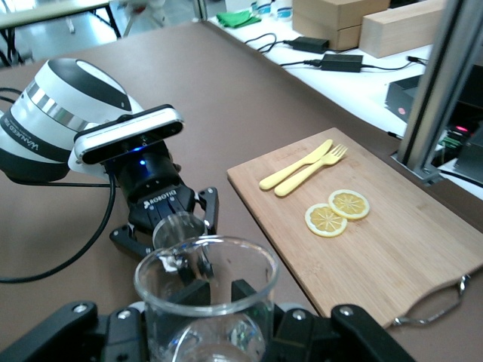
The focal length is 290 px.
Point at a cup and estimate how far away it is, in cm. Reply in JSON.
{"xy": [205, 288], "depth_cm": 14.2}
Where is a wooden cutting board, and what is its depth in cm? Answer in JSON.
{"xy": [411, 248], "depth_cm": 37.2}
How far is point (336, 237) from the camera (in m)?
0.396
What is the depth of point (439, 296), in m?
0.339
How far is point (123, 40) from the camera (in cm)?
122.6
